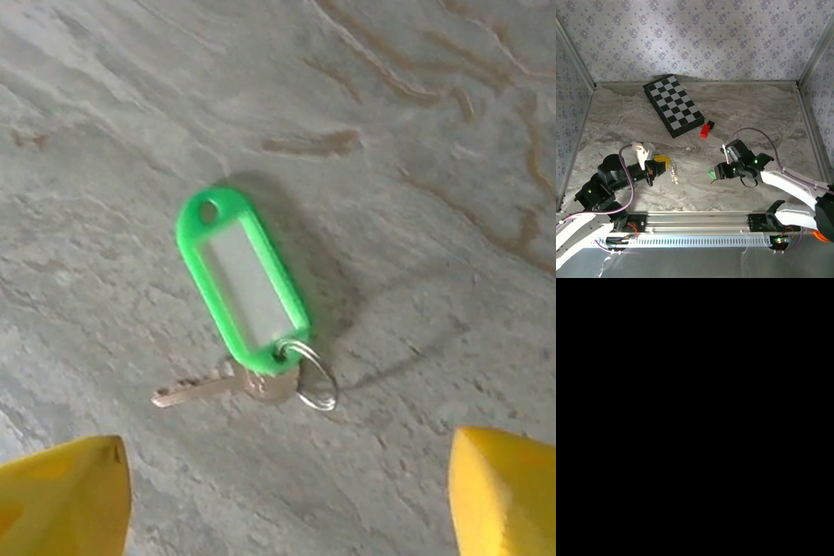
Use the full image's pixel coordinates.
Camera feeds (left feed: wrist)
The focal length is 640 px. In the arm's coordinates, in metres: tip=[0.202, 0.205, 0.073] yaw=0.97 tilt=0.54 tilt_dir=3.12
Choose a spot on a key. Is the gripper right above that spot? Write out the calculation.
Key: at (240, 279)
Going straight down, the gripper lands at: (366, 372)
Offset right in the picture ≈ -0.031 m
Offset up in the picture ≈ 0.022 m
Picture right, in the arm's axes = (cos(yaw), sin(yaw)) = (cos(0.97), sin(0.97)) = (0.565, 0.825)
Picture up, in the arm's axes = (-sin(yaw), cos(yaw)) = (-0.825, 0.565)
Move = offset right × picture right + offset up × picture up = -0.031 × (0.565, 0.825) + 0.022 × (-0.825, 0.565) = (-0.036, -0.013) m
Target = tip + move = (0.202, 0.205) + (-0.036, -0.013) = (0.166, 0.192) m
Distance to move = √((-0.036)² + (-0.013)²) = 0.038 m
Lined up (within 0.02 m)? 0.038 ≥ 0.02, so no
